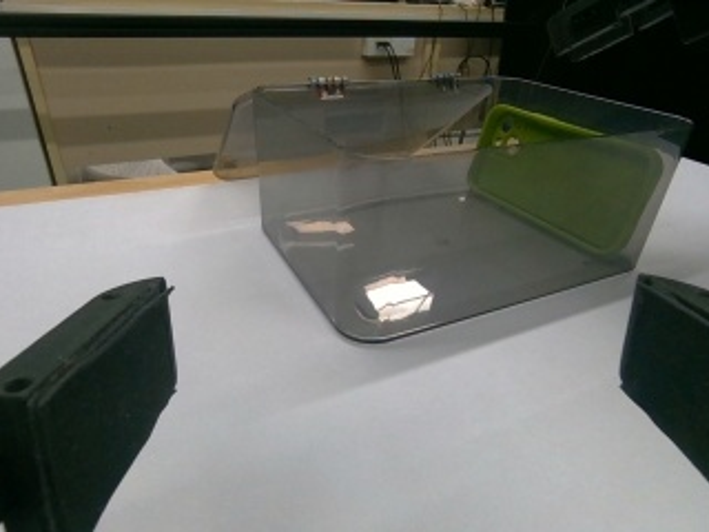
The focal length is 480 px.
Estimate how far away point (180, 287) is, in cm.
28.5
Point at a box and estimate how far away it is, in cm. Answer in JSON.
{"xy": [461, 193], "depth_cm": 22.0}
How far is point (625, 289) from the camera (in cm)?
30.2
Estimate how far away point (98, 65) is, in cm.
121.3
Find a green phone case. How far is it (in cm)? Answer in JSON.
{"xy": [572, 178], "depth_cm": 24.8}
